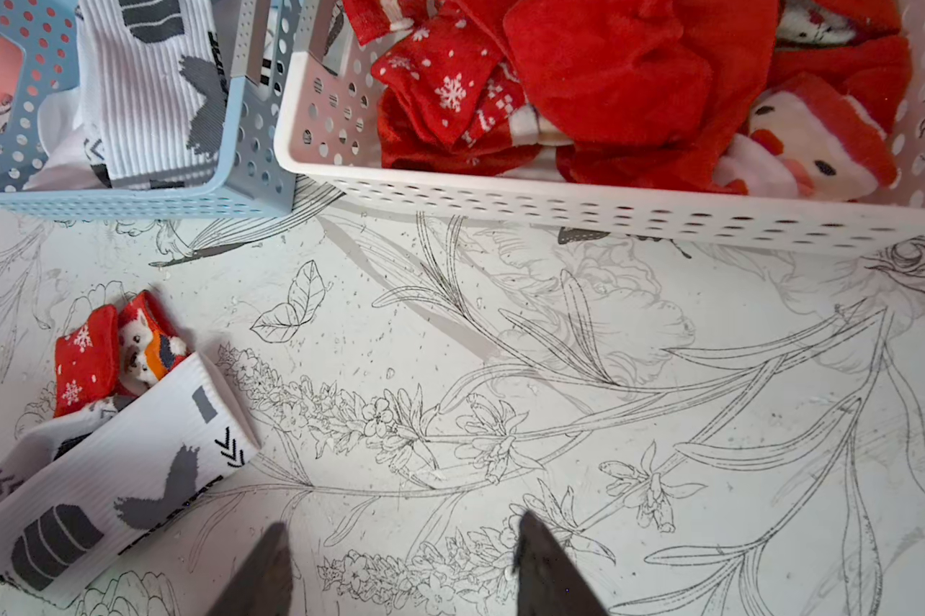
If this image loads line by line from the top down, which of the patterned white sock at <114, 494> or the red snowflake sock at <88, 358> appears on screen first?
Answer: the red snowflake sock
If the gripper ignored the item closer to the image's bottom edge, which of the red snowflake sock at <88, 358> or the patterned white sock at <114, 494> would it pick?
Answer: the red snowflake sock
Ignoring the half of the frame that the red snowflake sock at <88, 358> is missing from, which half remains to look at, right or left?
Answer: left
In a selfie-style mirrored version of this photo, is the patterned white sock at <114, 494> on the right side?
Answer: yes
